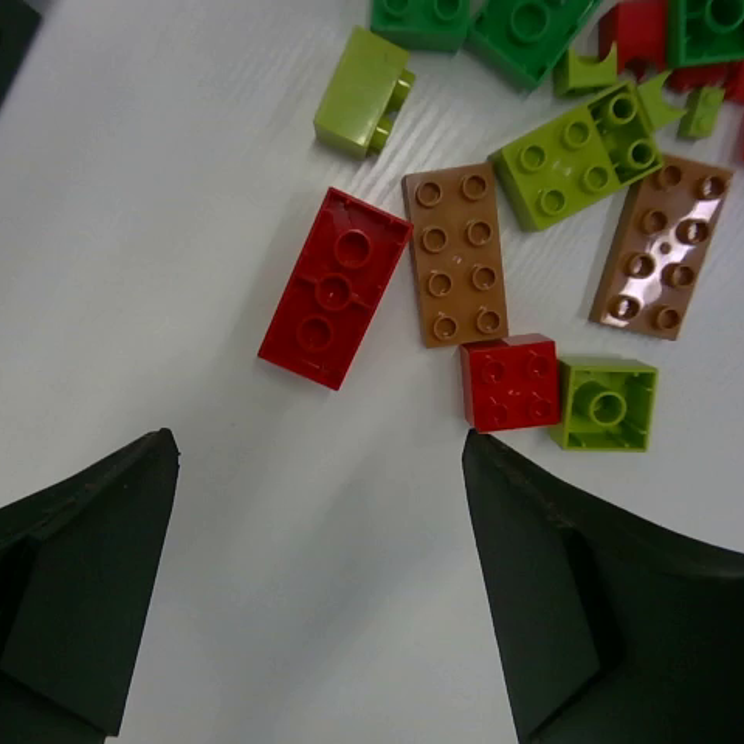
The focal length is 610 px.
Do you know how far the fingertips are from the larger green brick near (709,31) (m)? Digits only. 0.186
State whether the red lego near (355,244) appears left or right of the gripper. right
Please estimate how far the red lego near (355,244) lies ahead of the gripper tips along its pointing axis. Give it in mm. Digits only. 87
